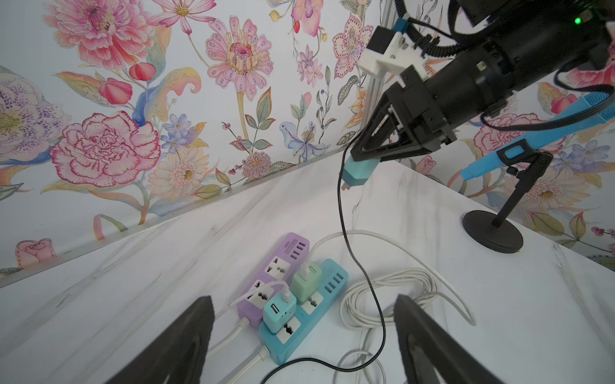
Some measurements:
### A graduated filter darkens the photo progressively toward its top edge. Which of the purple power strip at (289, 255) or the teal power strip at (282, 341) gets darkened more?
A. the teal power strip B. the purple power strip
B.

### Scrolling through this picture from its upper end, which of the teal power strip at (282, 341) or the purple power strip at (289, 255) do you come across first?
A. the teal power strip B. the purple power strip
B.

